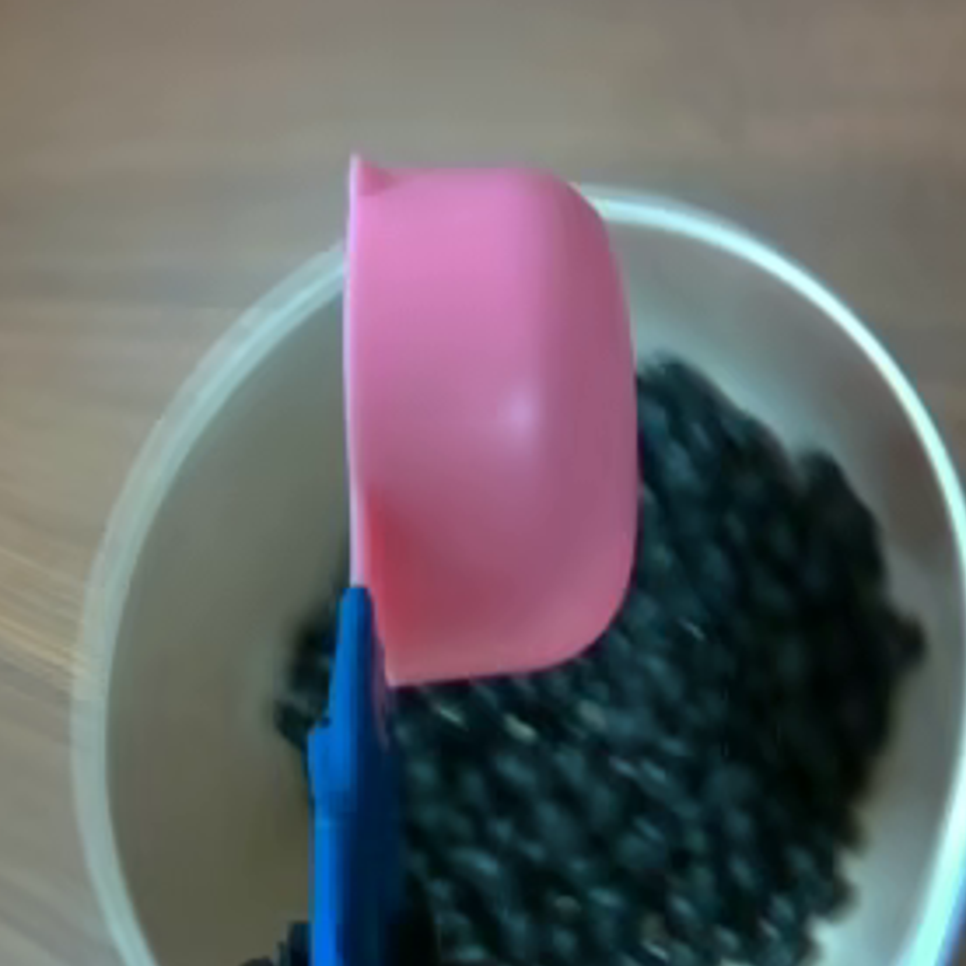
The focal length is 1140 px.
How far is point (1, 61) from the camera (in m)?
0.514
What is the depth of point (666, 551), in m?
0.223
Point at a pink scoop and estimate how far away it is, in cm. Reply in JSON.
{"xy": [491, 337], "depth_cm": 14.3}
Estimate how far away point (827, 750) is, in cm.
20.4
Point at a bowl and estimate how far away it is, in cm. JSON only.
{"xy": [225, 537], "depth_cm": 25.2}
